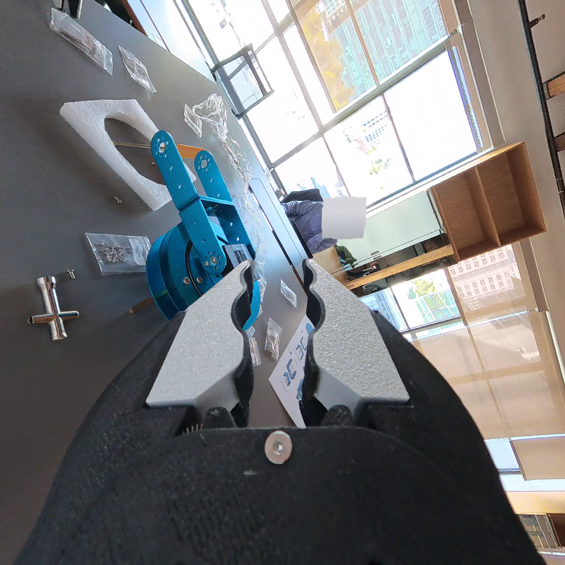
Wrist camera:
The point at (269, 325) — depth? From where the picture was taken, the point at (269, 325) is about 16.4 in away.
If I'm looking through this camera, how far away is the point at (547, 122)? Looking through the camera, the point at (547, 122) is about 81.3 in away.
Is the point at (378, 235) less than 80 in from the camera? no
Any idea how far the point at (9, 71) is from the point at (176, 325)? The point at (176, 325) lies at a distance from the point at (9, 71) of about 12.1 in.
